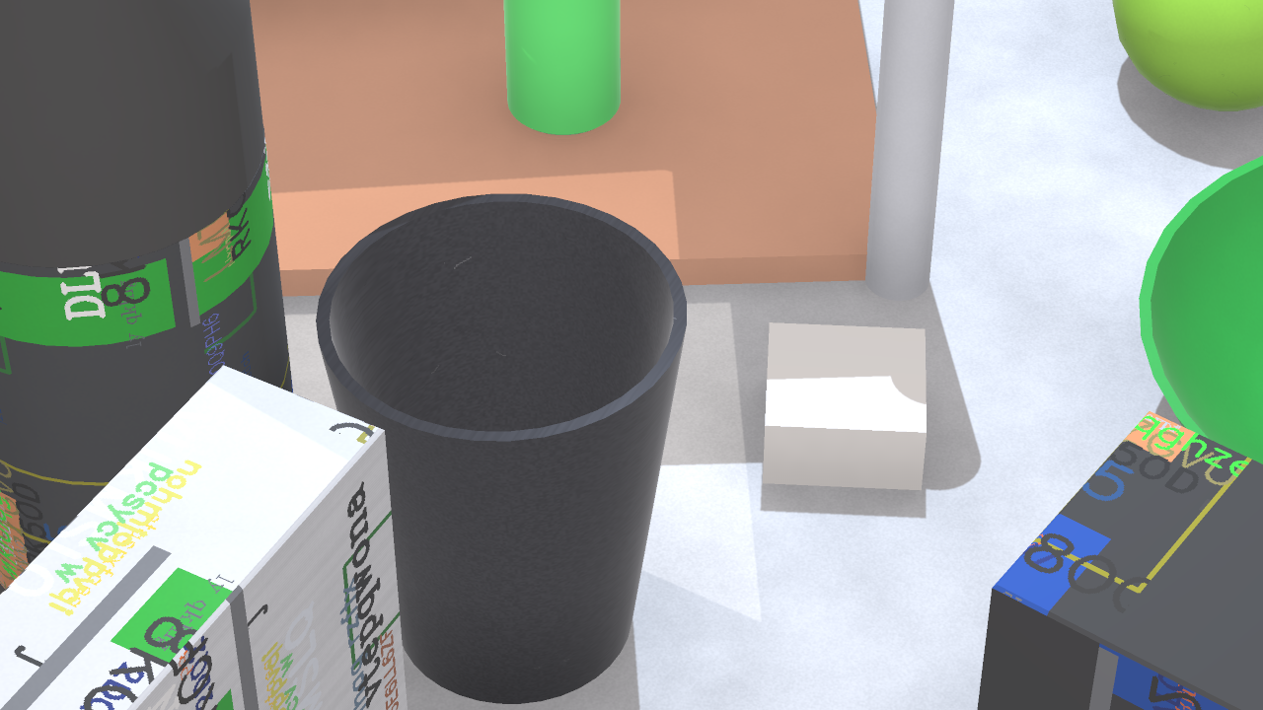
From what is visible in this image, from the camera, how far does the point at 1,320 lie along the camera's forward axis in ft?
1.99

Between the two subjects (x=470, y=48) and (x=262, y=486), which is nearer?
(x=262, y=486)

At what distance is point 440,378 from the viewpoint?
70.8 centimetres

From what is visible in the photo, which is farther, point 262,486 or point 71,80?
point 71,80

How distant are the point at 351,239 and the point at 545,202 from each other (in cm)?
14.3

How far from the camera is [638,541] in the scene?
26.97 inches

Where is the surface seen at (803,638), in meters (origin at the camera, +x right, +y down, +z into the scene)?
(0.042, 0.070, 0.719)

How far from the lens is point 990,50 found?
2.934 ft

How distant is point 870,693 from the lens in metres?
0.71

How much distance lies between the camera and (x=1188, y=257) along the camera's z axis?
0.78 m

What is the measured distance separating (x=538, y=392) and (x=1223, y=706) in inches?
7.62

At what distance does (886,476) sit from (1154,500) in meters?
0.12

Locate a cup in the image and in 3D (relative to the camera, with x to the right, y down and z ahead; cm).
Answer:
(511,355), at (-2.9, 0.0, 71.0)

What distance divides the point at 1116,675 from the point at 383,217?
286 millimetres

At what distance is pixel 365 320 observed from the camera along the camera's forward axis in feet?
2.23

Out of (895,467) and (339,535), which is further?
(895,467)

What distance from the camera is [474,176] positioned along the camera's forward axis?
83.5 centimetres

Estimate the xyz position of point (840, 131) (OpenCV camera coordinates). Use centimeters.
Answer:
(6.0, -6.5, 85.0)
